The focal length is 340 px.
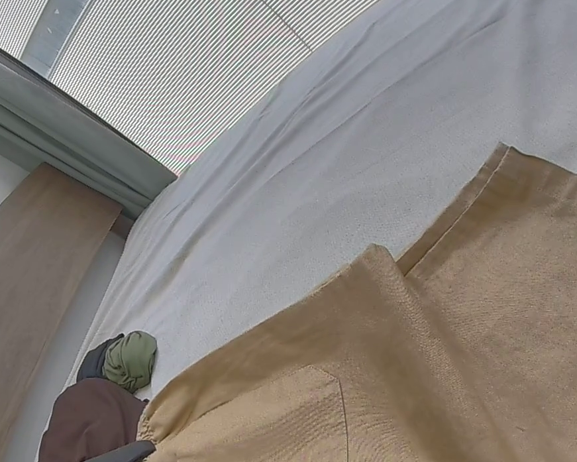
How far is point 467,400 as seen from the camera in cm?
14.2

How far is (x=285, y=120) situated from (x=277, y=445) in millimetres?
643

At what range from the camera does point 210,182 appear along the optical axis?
84.7cm

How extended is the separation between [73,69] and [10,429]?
124.6 centimetres

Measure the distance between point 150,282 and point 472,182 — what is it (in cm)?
64.0

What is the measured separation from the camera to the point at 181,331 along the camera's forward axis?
1.515ft

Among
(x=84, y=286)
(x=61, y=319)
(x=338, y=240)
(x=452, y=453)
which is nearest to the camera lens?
(x=452, y=453)

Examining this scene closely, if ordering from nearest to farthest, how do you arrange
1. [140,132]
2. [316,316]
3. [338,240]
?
[316,316] < [338,240] < [140,132]

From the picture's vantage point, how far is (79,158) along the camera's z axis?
1208mm

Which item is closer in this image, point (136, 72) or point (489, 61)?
point (489, 61)

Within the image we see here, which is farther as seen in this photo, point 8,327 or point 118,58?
point 118,58

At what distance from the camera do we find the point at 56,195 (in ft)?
3.873

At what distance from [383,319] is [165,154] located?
1.338 metres

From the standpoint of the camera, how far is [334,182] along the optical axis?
41.4cm

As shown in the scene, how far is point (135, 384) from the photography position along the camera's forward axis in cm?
44.5

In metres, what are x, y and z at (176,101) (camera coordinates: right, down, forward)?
(-0.400, -0.496, 1.255)

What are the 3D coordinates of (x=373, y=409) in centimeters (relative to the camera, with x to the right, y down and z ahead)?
(5.6, 10.7, 19.3)

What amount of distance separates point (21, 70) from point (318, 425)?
1.595 meters

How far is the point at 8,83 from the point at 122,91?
421 millimetres

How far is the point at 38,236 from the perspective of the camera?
102.2cm

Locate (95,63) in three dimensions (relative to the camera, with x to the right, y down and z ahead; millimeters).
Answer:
(-676, -652, 1139)

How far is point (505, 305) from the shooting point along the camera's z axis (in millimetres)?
185

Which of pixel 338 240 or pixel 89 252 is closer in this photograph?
pixel 338 240
